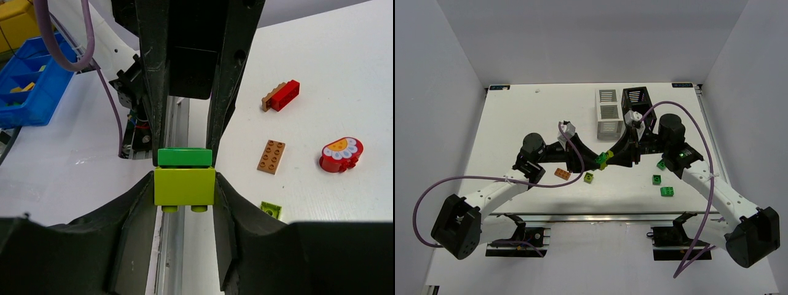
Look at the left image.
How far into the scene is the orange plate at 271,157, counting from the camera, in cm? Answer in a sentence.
In this image, the depth of the orange plate at 271,157 is roughly 44 centimetres.

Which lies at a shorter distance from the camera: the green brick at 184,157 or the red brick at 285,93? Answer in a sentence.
In the depth comparison of the green brick at 184,157 and the red brick at 285,93, the closer one is the green brick.

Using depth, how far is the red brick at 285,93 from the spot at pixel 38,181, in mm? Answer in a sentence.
The distance of the red brick at 285,93 from the spot at pixel 38,181 is about 602 millimetres.

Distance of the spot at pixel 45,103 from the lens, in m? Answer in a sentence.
The spot at pixel 45,103 appears at a camera distance of 0.69 metres.

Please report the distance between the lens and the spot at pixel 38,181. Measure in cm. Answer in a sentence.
The range from the camera to the spot at pixel 38,181 is 58 centimetres.

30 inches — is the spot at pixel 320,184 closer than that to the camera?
Yes

